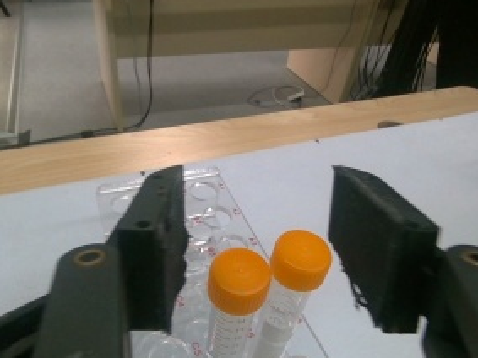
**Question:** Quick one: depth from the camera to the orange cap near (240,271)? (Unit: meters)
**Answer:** ~0.121 m

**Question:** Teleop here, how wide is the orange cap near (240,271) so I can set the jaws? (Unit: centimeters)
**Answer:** ~2.0 cm

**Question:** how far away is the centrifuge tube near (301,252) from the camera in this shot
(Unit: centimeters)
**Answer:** ~13.1 cm

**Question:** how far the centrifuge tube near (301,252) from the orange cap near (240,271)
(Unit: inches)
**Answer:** ~1.0 in

